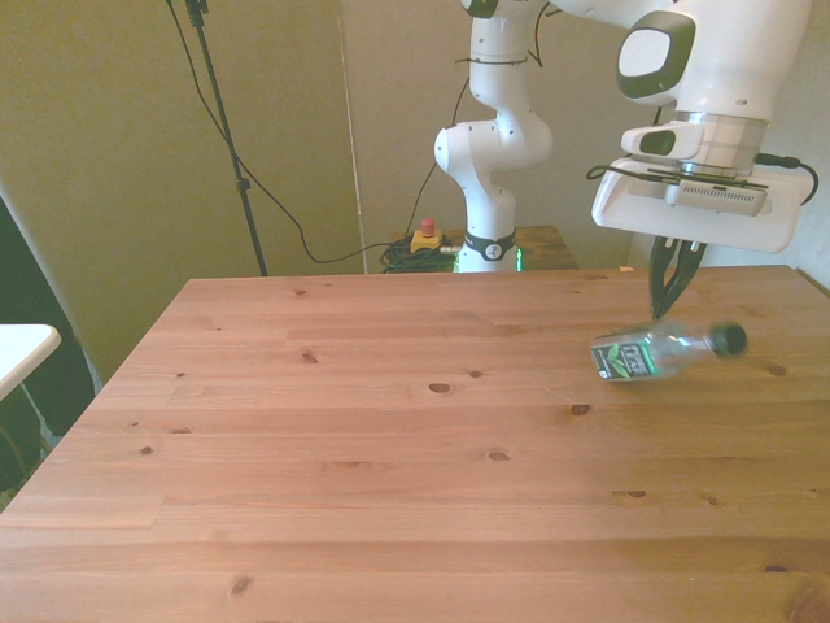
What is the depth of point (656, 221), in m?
0.546
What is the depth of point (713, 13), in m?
0.474
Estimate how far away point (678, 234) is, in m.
0.546
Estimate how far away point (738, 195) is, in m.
0.520
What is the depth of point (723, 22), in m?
0.465
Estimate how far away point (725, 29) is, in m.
0.463
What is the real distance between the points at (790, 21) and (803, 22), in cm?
1.7
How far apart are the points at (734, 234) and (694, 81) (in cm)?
15.9
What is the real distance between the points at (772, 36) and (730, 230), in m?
0.177
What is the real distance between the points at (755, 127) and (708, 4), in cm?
12.5
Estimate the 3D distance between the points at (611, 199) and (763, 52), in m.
0.175
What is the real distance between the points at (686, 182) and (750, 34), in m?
0.136
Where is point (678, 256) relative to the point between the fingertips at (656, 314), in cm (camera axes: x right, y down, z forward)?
0.9, -6.5, -3.3
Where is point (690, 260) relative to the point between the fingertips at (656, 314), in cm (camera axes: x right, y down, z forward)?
1.8, -6.0, -4.0
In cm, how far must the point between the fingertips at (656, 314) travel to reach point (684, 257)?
7.5
